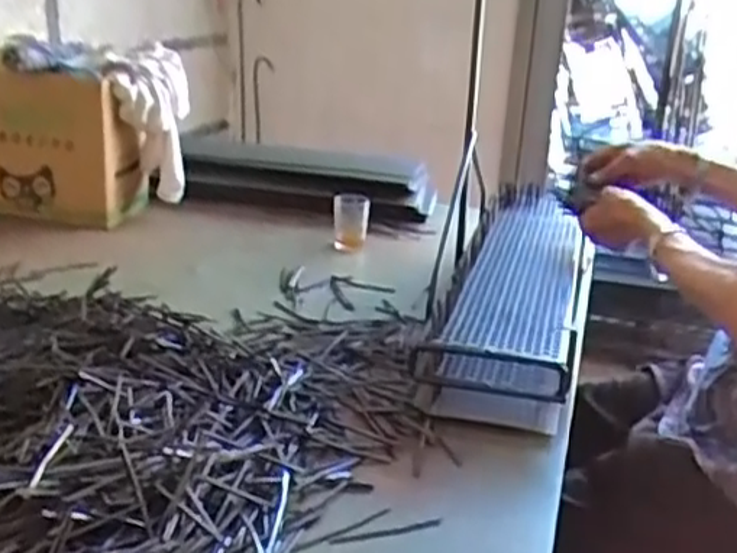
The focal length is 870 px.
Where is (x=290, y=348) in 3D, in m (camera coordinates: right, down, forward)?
(-0.091, 0.084, 1.014)

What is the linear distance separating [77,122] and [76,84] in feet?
0.198

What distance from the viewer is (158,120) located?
1.453m

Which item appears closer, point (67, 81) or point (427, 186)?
point (67, 81)

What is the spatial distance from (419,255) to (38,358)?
743mm

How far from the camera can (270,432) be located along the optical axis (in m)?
0.808

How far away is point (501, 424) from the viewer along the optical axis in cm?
85.4

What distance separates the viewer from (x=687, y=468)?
883 mm

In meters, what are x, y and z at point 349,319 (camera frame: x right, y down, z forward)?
(-0.024, 0.055, 1.110)

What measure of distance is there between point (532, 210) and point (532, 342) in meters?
0.203

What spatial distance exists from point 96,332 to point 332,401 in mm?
250

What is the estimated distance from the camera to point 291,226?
4.759 ft

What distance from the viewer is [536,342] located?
132.3 cm

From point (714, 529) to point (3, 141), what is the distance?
121.2 centimetres

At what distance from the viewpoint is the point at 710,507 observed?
854mm

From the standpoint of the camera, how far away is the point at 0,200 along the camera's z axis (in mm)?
1491

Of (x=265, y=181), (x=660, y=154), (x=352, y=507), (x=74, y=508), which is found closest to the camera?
(x=74, y=508)

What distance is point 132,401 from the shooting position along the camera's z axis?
0.766 metres

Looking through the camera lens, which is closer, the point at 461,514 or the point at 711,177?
the point at 461,514

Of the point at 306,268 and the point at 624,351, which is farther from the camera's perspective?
the point at 624,351

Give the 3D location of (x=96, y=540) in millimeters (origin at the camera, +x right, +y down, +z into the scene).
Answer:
(-197, 191, 627)

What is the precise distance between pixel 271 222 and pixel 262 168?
8.23 inches

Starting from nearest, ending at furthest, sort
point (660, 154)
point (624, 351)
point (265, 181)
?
1. point (660, 154)
2. point (265, 181)
3. point (624, 351)
